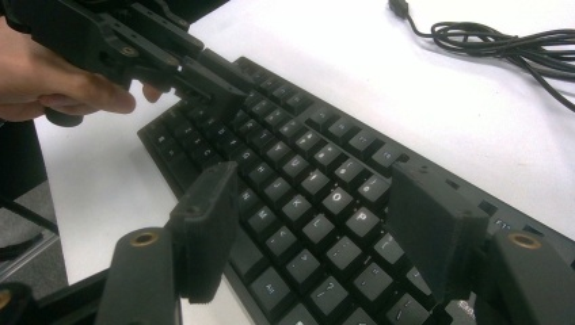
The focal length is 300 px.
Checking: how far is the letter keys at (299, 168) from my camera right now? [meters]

0.187

